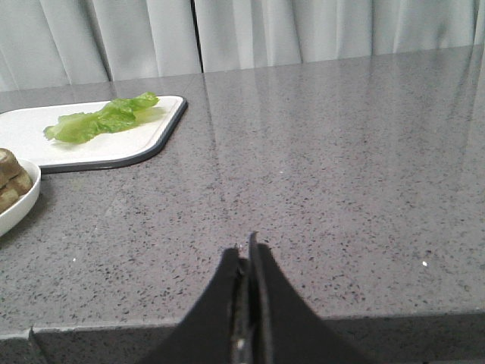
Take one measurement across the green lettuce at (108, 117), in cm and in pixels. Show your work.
True size ≈ 13.6 cm
Edges: (45, 136), (155, 104)
Apparent size = √((155 − 45)² + (136 − 104)²) = 115 px
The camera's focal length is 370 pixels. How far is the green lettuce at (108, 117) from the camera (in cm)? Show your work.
Depth = focal length × true size / apparent size = 370 × 13.6 / 115 = 43.8 cm
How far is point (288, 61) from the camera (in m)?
0.753
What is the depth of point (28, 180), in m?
0.350
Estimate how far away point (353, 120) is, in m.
0.439
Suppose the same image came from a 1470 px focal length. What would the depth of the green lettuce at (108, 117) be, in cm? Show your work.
Depth = focal length × true size / apparent size = 1470 × 13.6 / 115 = 173.8 cm
